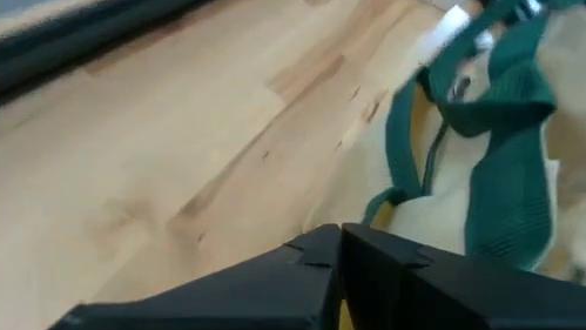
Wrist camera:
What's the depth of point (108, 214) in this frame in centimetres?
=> About 18.1 cm
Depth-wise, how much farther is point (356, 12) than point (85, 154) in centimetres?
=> About 18.1 cm
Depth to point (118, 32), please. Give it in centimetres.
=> About 22.5 cm
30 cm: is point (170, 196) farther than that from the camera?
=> No
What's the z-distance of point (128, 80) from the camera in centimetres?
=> About 22.3 cm
